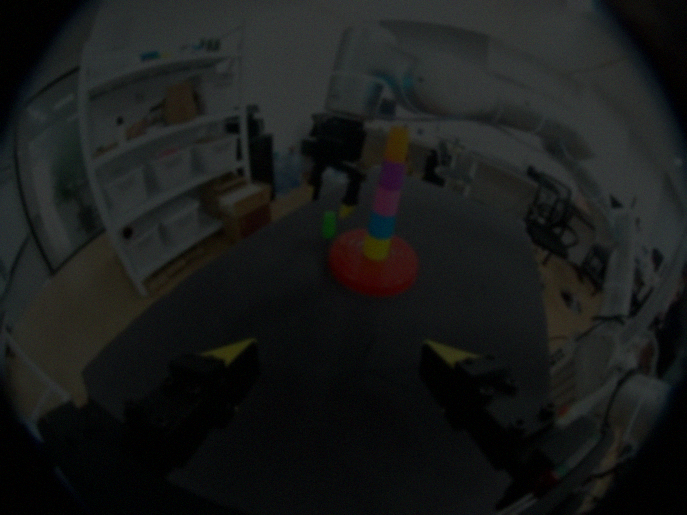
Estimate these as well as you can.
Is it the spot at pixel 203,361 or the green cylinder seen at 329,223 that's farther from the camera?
the green cylinder seen at 329,223
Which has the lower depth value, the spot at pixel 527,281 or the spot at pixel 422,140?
the spot at pixel 527,281
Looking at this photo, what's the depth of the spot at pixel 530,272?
0.475 m
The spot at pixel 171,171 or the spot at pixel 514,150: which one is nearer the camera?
the spot at pixel 171,171
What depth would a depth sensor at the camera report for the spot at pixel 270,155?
2.001 m
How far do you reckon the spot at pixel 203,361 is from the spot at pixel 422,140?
2.647 m
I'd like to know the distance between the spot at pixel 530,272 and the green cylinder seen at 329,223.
0.554 m
